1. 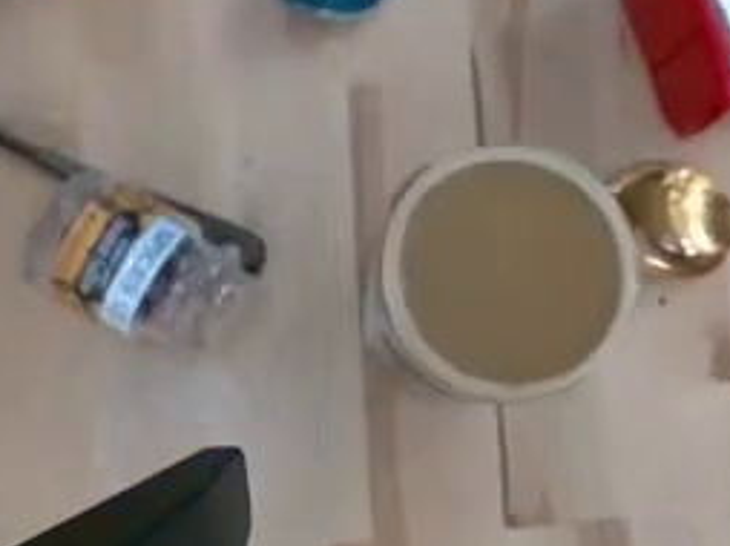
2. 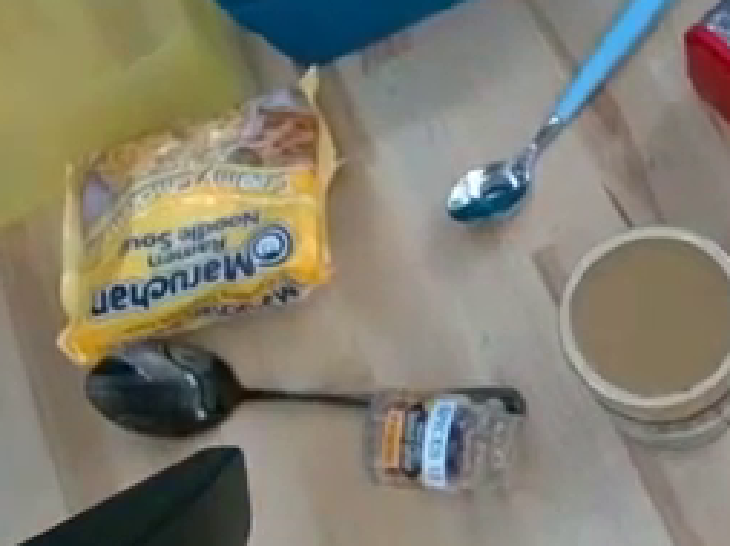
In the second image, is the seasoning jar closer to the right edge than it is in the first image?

yes

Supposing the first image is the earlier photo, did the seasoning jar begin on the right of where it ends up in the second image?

no

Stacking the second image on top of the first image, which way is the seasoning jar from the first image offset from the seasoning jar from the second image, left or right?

left

